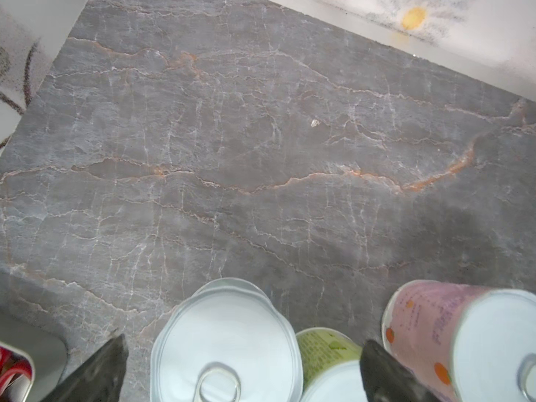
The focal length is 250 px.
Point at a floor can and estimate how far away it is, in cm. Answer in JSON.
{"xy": [226, 377], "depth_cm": 11.9}
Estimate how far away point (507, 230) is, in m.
0.200
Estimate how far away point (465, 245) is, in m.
0.196
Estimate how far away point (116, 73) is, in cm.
21.2
